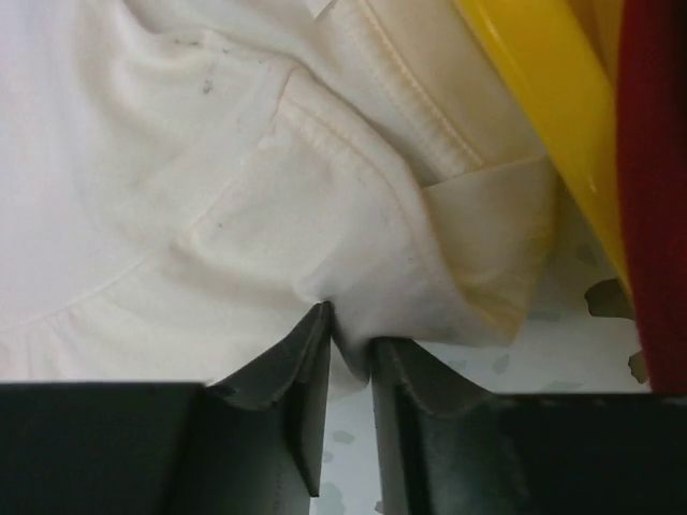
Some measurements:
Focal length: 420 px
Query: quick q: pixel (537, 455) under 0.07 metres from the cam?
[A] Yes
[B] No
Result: A
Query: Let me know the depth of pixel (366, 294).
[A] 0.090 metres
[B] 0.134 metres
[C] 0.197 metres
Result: B
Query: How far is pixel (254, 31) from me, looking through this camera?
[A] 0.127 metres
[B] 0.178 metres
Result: A
